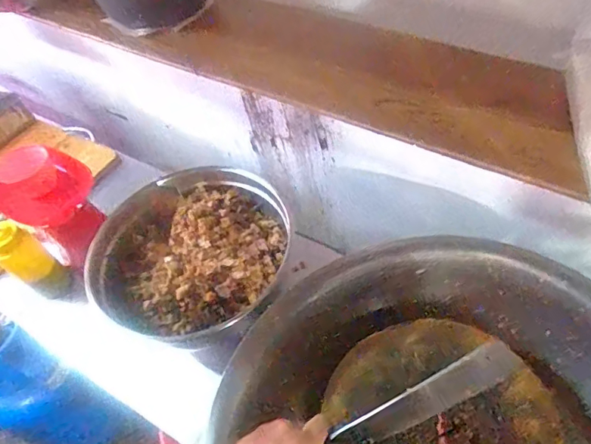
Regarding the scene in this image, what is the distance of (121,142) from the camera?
145.8cm

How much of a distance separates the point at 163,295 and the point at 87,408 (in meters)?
0.706

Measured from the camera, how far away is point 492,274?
2.233ft

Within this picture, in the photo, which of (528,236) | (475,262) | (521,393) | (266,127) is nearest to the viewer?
(521,393)

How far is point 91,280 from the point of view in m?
0.800

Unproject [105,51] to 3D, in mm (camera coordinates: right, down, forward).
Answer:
(-437, -395, 1178)

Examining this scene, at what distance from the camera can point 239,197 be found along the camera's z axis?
853mm

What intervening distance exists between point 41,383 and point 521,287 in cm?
112.6

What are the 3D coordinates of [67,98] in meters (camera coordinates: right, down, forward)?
(-0.638, -0.349, 1.441)

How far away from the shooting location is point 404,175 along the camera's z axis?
87.7 cm

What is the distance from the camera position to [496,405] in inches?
23.69

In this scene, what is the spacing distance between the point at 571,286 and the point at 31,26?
1.265 m

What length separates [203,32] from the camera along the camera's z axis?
0.624 meters

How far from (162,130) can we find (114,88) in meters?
0.175

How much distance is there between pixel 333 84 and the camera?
2.294ft

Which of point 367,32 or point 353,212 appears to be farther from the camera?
point 353,212

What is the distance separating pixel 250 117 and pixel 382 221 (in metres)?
0.345

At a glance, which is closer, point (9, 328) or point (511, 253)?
point (511, 253)

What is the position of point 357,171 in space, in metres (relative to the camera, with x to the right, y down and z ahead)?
(0.120, -0.097, 0.939)

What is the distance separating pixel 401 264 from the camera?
0.700 metres

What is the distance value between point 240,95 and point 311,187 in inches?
9.82

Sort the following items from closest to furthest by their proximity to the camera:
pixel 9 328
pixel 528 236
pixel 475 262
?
pixel 475 262, pixel 528 236, pixel 9 328
